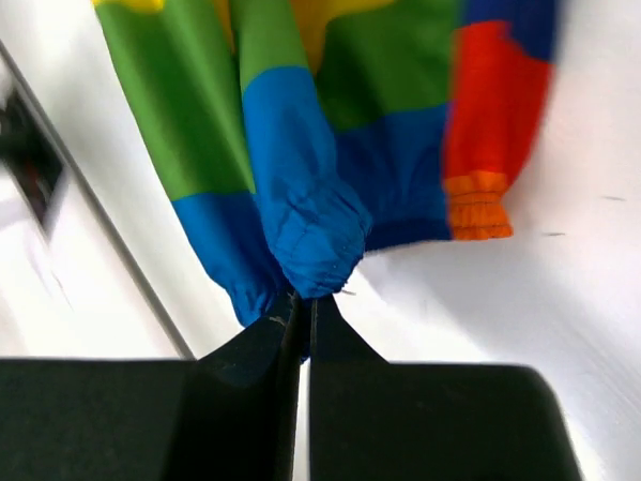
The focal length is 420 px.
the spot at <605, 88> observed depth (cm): 22.7
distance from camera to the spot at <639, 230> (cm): 23.0
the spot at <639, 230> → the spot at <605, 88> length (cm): 8.3
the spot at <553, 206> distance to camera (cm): 25.1
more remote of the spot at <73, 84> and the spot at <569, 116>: spot at <73, 84>
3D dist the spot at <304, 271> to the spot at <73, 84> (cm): 50.7
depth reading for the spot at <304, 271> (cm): 13.3
